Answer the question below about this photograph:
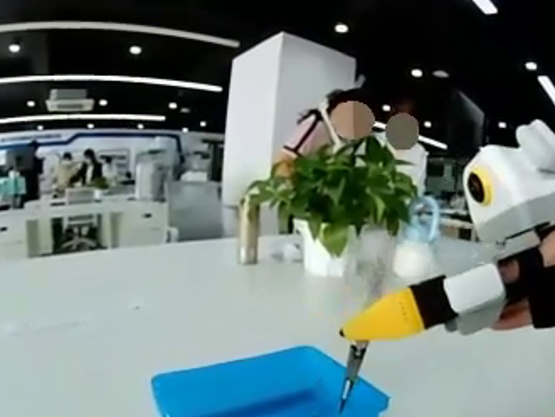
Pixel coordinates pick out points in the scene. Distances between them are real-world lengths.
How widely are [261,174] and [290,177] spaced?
2.418 metres

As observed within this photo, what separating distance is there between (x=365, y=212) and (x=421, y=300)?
23.08 inches

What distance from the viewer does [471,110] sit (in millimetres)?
1796

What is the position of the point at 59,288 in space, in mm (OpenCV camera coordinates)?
(-474, 148, 648)

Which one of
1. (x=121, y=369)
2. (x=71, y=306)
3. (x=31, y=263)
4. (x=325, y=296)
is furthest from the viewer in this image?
(x=31, y=263)

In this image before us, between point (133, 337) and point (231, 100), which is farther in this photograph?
point (231, 100)

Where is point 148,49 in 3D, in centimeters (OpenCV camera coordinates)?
(-155.8, -195.1, 377.6)

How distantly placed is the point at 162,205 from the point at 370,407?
274.7 centimetres

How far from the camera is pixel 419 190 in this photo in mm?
812

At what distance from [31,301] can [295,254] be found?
692mm

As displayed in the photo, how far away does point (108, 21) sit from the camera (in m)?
2.925

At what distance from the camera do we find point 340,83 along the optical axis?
3.361m

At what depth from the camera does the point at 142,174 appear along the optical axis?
3.389m

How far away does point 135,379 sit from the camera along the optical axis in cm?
35.1

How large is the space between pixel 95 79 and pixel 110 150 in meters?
1.270

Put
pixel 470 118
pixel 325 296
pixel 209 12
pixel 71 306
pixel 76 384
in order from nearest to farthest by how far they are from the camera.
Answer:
pixel 76 384, pixel 71 306, pixel 325 296, pixel 470 118, pixel 209 12

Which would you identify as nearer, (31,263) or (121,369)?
(121,369)

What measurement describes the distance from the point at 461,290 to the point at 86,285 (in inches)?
29.25

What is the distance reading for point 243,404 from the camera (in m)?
0.302

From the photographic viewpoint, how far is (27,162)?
13.932 feet

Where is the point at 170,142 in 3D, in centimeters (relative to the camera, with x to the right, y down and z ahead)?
(-170.7, -109.8, 545.4)

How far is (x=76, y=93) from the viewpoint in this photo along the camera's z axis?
15.294ft

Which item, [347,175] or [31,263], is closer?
[347,175]
